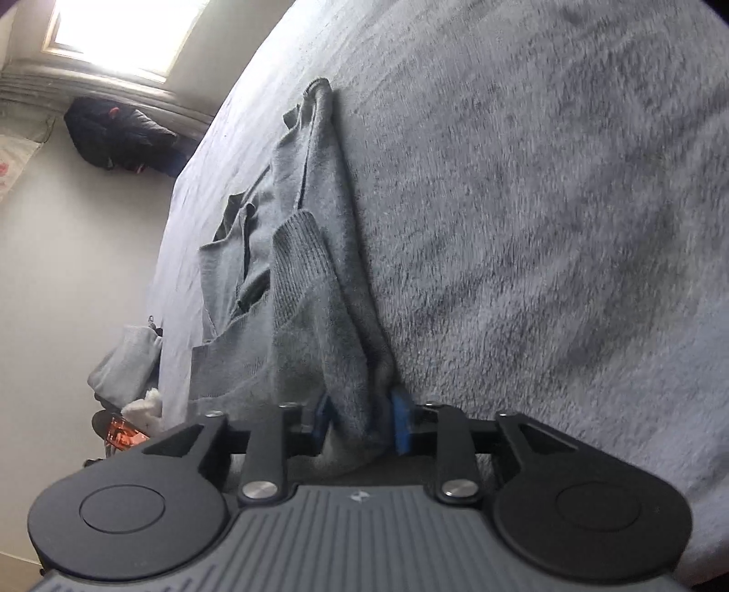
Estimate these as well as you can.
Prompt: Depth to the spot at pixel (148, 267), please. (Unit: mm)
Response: Along the camera's viewing axis, the spot at pixel (148, 267) is 1985 mm out.

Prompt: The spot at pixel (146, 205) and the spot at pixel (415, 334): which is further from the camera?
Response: Between the spot at pixel (146, 205) and the spot at pixel (415, 334), the object deeper in the scene is the spot at pixel (146, 205).

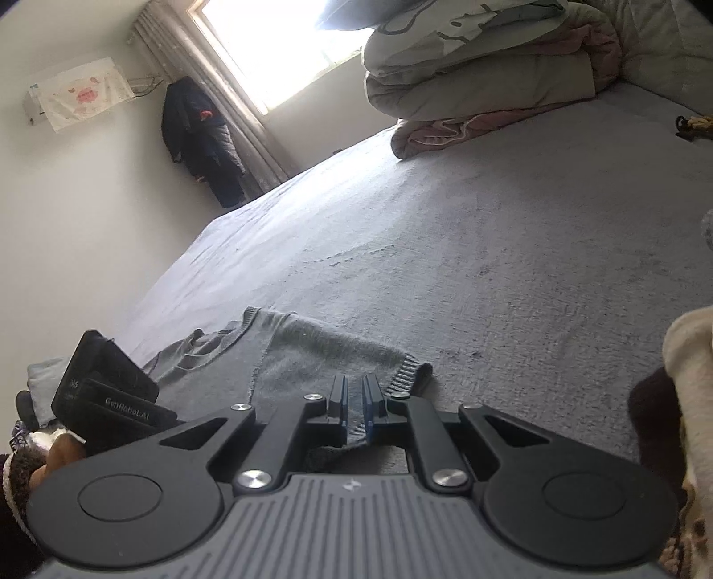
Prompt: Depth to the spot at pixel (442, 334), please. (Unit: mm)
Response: Along the camera's viewing axis, the spot at pixel (442, 334) is 217 mm out.

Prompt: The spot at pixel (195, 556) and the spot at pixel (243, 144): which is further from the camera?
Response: Between the spot at pixel (195, 556) and the spot at pixel (243, 144), the object deeper in the scene is the spot at pixel (243, 144).

